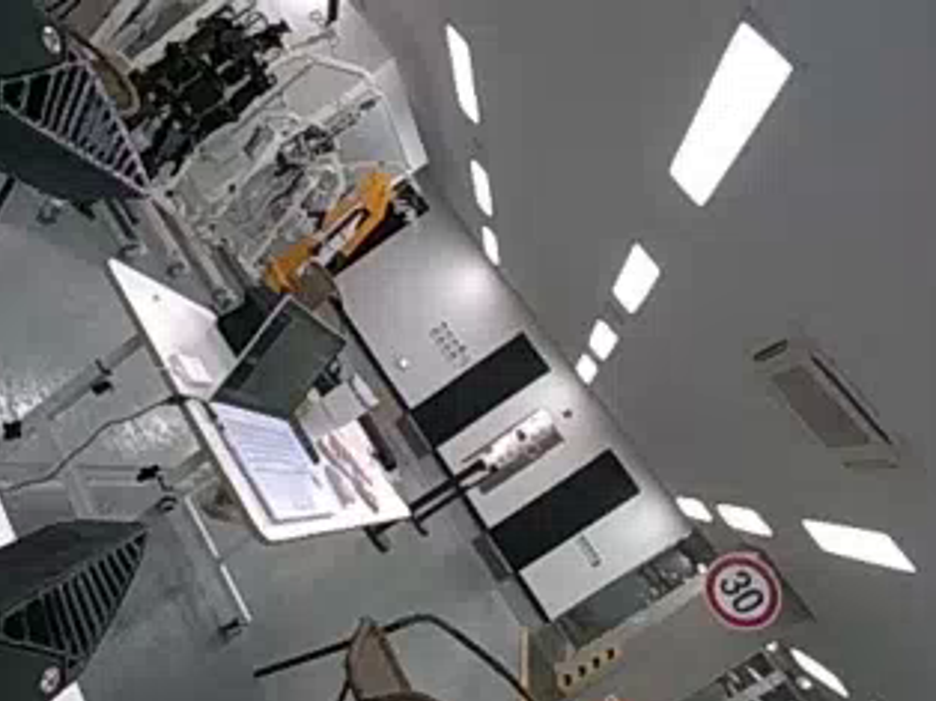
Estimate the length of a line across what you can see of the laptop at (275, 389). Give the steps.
Real size ≈ 36.1 cm
Edge pixels: (271, 517), (279, 305)
Apparent size = √((279 − 271)² + (517 − 305)²) = 212 px
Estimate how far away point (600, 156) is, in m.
4.34
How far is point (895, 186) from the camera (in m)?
2.31
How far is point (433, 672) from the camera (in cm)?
409.0
